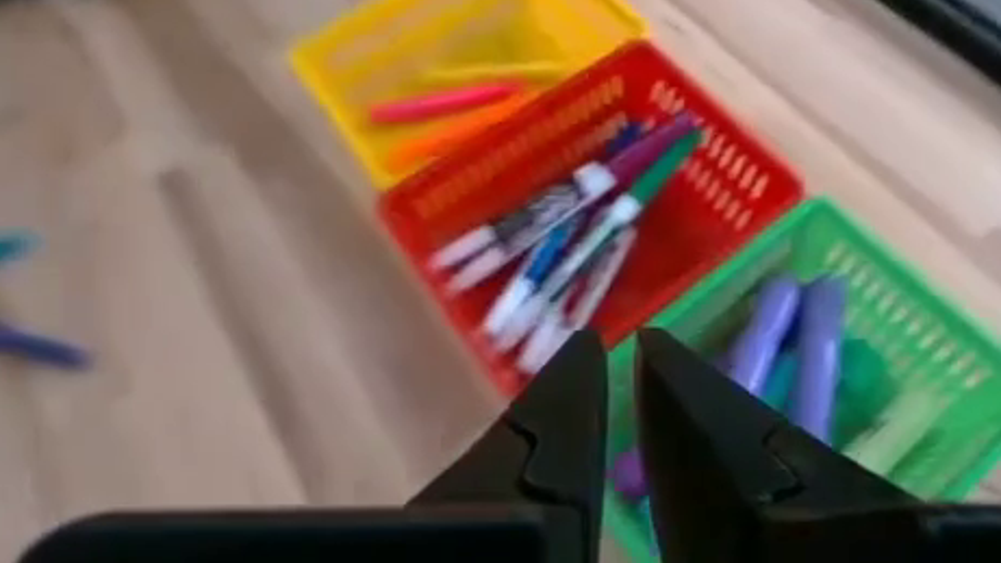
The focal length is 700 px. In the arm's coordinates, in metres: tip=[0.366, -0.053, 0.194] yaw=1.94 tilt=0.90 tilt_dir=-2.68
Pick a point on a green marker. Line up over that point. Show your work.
Green marker: pixel (624, 209)
Going straight down, the gripper lands at: (643, 533)
Gap right in the picture ≈ -0.001 m
Gap up in the picture ≈ 0.131 m
Picture right, in the arm's axes = (cos(yaw), sin(yaw)) = (cos(1.94), sin(1.94)) = (-0.361, 0.933)
Picture up, in the arm's axes = (-sin(yaw), cos(yaw)) = (-0.933, -0.361)
Move = gap right · picture right + gap up · picture up = -0.001 · (-0.361, 0.933) + 0.131 · (-0.933, -0.361) = (-0.122, -0.048) m
New position = tip + move = (0.366, -0.053) + (-0.122, -0.048) = (0.244, -0.101) m
Length of the move = √((-0.122)² + (-0.048)²) = 0.131 m
Lined up before moving (within 0.02 m)? 0.131 ≥ 0.02, so no
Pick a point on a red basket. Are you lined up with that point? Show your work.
Red basket: pixel (735, 188)
Going straight down, the gripper lands at: (643, 533)
Gap right in the picture ≈ 0.051 m
Gap up in the picture ≈ 0.144 m
Picture right, in the arm's axes = (cos(yaw), sin(yaw)) = (cos(1.94), sin(1.94)) = (-0.361, 0.933)
Picture up, in the arm's axes = (-sin(yaw), cos(yaw)) = (-0.933, -0.361)
Move = gap right · picture right + gap up · picture up = 0.051 · (-0.361, 0.933) + 0.144 · (-0.933, -0.361) = (-0.153, -0.004) m
New position = tip + move = (0.366, -0.053) + (-0.153, -0.004) = (0.213, -0.057) m
Length of the move = √((-0.153)² + (-0.004)²) = 0.153 m
Lined up (within 0.02 m)? 0.153 ≥ 0.02, so no
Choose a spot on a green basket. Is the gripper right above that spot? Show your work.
Green basket: pixel (943, 357)
Going straight down, the gripper lands at: (643, 533)
Gap right in the picture ≈ 0.120 m
Gap up in the picture ≈ 0.058 m
Picture right, in the arm's axes = (cos(yaw), sin(yaw)) = (cos(1.94), sin(1.94)) = (-0.361, 0.933)
Picture up, in the arm's axes = (-sin(yaw), cos(yaw)) = (-0.933, -0.361)
Move = gap right · picture right + gap up · picture up = 0.120 · (-0.361, 0.933) + 0.058 · (-0.933, -0.361) = (-0.097, 0.091) m
New position = tip + move = (0.366, -0.053) + (-0.097, 0.091) = (0.269, 0.038) m
Length of the move = √((-0.097)² + 0.091²) = 0.133 m
Lined up (within 0.02 m)? 0.133 ≥ 0.02, so no
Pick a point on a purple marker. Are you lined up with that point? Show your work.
Purple marker: pixel (821, 298)
Going straight down, the gripper lands at: (643, 533)
Gap right in the picture ≈ 0.079 m
Gap up in the picture ≈ 0.085 m
Picture right, in the arm's axes = (cos(yaw), sin(yaw)) = (cos(1.94), sin(1.94)) = (-0.361, 0.933)
Picture up, in the arm's axes = (-sin(yaw), cos(yaw)) = (-0.933, -0.361)
Move = gap right · picture right + gap up · picture up = 0.079 · (-0.361, 0.933) + 0.085 · (-0.933, -0.361) = (-0.108, 0.043) m
New position = tip + move = (0.366, -0.053) + (-0.108, 0.043) = (0.258, -0.010) m
Length of the move = √((-0.108)² + 0.043²) = 0.116 m
Lined up (within 0.02 m)? 0.116 ≥ 0.02, so no
